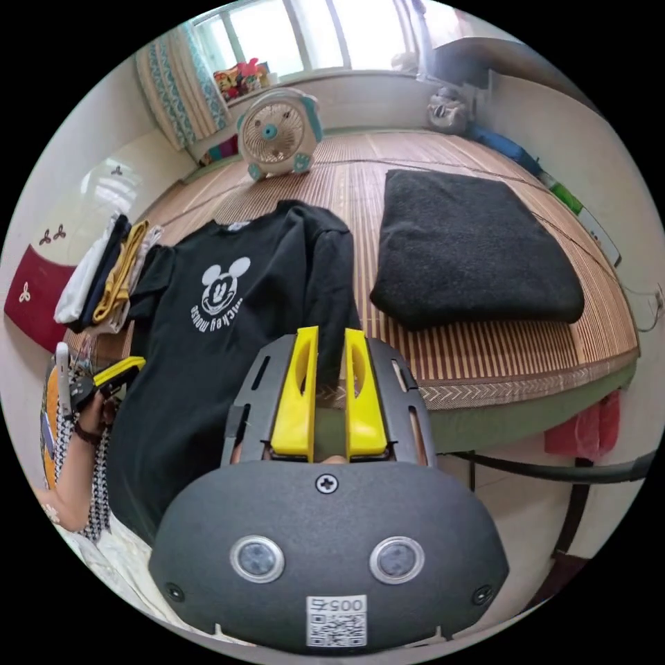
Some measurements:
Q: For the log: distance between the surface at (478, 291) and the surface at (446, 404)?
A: They're about 15.4 centimetres apart.
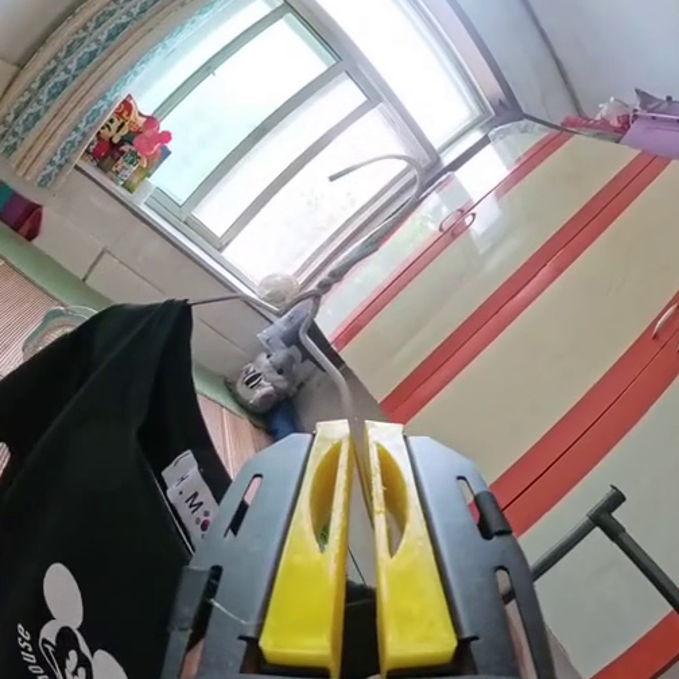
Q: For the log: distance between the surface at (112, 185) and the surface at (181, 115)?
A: They're about 63.7 centimetres apart.
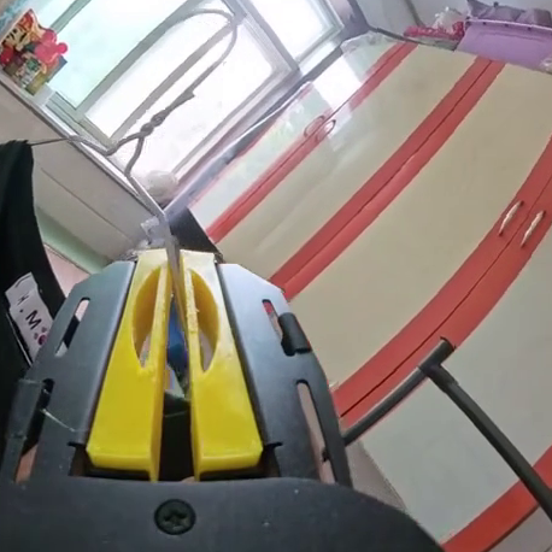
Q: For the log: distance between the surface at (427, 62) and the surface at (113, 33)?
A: They're about 207.2 centimetres apart.
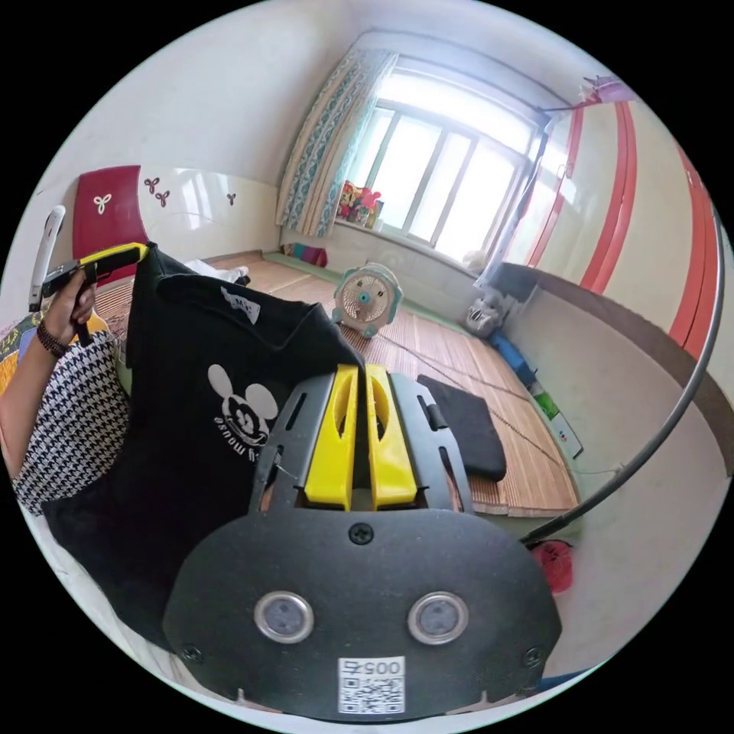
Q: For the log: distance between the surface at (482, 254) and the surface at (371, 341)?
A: They're about 176.7 centimetres apart.
